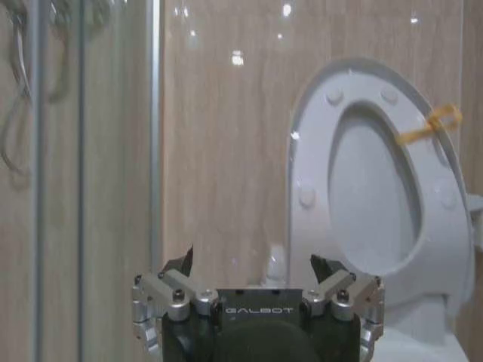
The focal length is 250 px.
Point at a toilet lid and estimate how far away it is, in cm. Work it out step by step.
Position in the image: (378, 207)
Endpoints: (290, 184), (463, 184)
Size in the image = 463 - 290 = 173 px
True size ~ 35.5 cm
Distance from the camera = focal length * true size / size in the image = 250 * 35.5 / 173 = 51.3 cm
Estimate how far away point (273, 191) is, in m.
0.789
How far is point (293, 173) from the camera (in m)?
0.529
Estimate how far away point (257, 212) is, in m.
0.784
